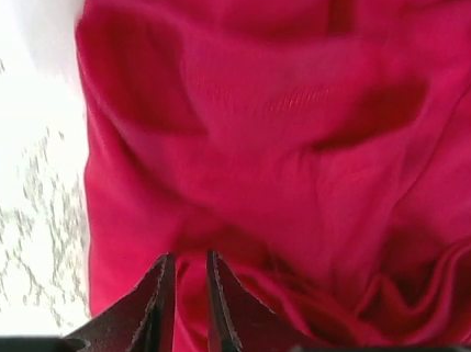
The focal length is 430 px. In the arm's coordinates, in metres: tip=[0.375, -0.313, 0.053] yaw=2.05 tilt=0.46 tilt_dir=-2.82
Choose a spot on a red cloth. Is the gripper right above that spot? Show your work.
Red cloth: pixel (313, 111)
Spot straight below the gripper: (185, 230)
Offset right in the image ~ 0.043 m
Offset up in the image ~ 0.049 m
Image right, in the arm's axes = (cos(yaw), sin(yaw)) = (cos(2.05), sin(2.05)) = (-0.461, 0.887)
Image up, in the arm's axes = (-sin(yaw), cos(yaw)) = (-0.887, -0.461)
Move = offset right * image right + offset up * image up = 0.043 * (-0.461, 0.887) + 0.049 * (-0.887, -0.461) = (-0.063, 0.016) m
Target = tip + move = (0.375, -0.313) + (-0.063, 0.016) = (0.312, -0.297) m
Distance to move = sqrt((-0.063)**2 + 0.016**2) = 0.065 m
Lined up (within 0.02 m)? 0.065 >= 0.02, so no
